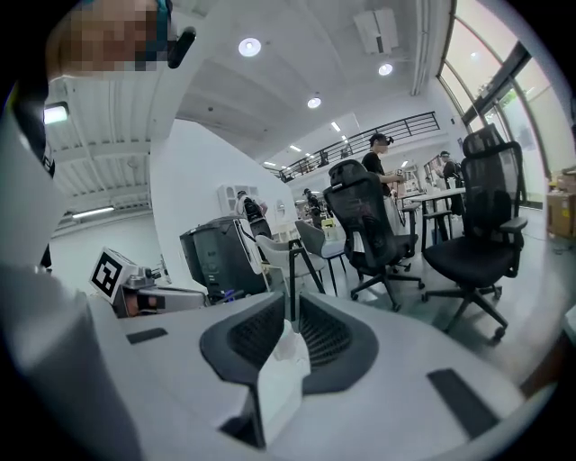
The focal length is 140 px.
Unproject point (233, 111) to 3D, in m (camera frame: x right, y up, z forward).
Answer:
(-2.341, 4.590, 4.162)

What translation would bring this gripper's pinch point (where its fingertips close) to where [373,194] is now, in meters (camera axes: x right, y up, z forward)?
(0.488, 0.241, 0.615)

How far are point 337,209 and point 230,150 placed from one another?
333.2 centimetres

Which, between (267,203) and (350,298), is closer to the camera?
(350,298)

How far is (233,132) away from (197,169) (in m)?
4.47

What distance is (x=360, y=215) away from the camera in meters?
0.91

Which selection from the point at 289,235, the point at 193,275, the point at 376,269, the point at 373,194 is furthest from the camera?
the point at 289,235

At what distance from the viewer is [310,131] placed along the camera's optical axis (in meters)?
5.45

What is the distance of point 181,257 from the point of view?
1.33 m

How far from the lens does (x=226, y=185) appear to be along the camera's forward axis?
2605 millimetres

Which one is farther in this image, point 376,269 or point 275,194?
point 275,194

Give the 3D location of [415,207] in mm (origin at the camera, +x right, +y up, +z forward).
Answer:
(875, 137, 768)

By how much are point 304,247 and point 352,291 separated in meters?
0.65

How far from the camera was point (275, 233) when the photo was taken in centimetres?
342.1

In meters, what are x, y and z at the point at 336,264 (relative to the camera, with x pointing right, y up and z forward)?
(0.675, -0.581, 2.008)

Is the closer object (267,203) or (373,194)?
(373,194)

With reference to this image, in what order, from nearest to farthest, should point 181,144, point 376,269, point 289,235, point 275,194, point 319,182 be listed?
1. point 376,269
2. point 181,144
3. point 289,235
4. point 275,194
5. point 319,182

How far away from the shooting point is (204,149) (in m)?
2.48

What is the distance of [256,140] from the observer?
20.095 ft

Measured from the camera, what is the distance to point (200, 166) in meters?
2.37

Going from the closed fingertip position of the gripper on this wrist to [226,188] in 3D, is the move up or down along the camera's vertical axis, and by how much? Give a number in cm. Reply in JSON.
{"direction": "up", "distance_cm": 84.5}

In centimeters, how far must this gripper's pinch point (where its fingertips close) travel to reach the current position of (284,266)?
91.8

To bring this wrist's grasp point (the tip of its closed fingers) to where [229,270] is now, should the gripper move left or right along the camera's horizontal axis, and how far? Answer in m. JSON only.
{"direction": "left", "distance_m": 0.669}

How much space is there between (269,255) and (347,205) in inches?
27.71

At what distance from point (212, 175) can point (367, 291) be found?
333.0cm

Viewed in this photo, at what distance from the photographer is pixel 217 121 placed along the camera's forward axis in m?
4.32

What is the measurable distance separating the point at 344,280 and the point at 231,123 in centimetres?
688.8
